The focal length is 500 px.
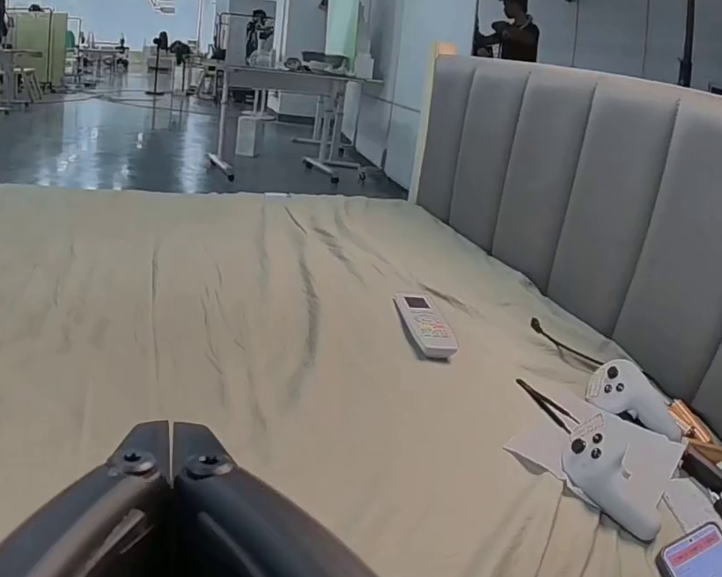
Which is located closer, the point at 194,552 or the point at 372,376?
the point at 194,552

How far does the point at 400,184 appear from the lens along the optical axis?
138.02 inches

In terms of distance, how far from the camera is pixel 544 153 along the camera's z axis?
79.3 centimetres

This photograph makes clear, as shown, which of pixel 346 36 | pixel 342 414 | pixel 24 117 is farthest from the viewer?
pixel 24 117

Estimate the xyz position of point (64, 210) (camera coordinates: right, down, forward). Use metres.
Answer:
(-0.519, -0.133, 0.766)

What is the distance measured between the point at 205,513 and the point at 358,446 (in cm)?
36.8

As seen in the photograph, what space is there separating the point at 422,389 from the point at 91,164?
3.209 meters

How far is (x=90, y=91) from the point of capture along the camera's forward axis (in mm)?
5434

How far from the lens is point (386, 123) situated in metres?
3.699

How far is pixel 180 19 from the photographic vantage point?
19.018 feet

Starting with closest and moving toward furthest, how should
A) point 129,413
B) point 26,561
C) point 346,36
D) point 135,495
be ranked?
1. point 26,561
2. point 135,495
3. point 129,413
4. point 346,36

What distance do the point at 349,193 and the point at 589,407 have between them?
9.211 ft

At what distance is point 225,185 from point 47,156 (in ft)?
4.591

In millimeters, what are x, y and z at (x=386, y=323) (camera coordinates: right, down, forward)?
(33, 44, 641)

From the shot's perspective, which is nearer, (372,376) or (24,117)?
(372,376)

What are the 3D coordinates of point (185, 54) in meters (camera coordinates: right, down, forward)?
(-2.149, -3.052, 5.718)

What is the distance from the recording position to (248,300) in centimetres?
62.2

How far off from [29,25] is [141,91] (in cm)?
178.3

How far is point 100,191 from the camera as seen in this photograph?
90.2 cm

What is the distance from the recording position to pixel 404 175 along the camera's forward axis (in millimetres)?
3422

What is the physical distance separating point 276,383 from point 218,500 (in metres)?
0.415

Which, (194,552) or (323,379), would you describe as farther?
(323,379)

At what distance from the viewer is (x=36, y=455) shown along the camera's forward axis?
31.3 cm
